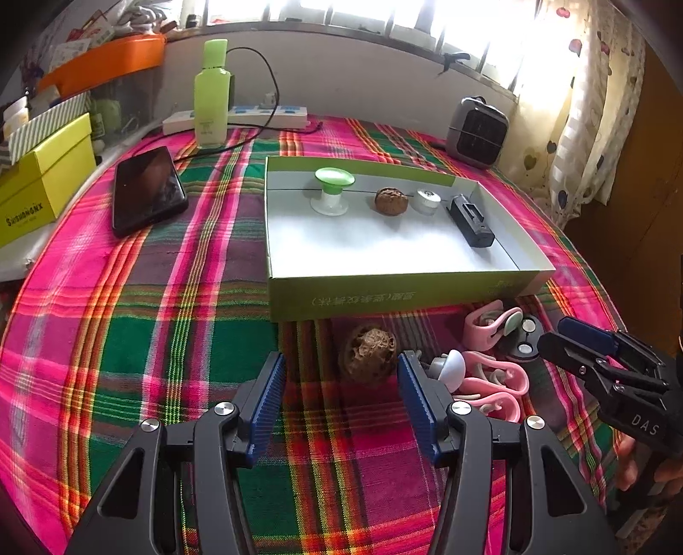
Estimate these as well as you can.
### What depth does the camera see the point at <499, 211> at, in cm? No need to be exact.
Maybe 24 cm.

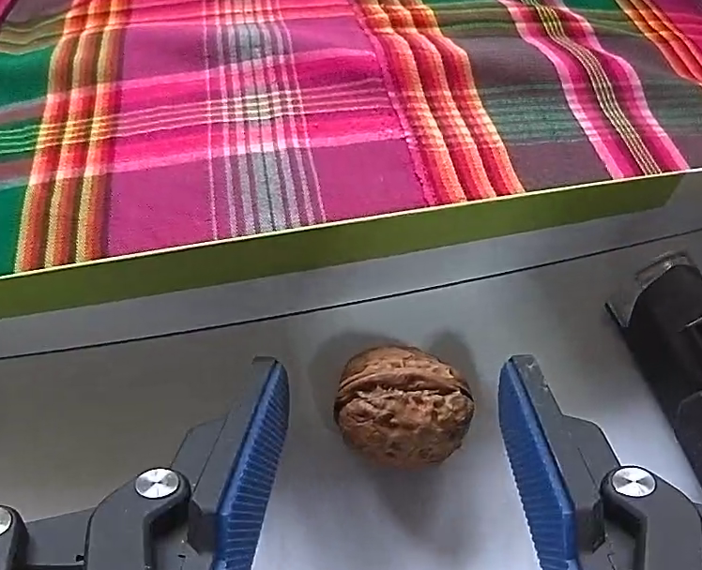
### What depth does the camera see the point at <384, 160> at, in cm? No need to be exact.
Maybe 18 cm.

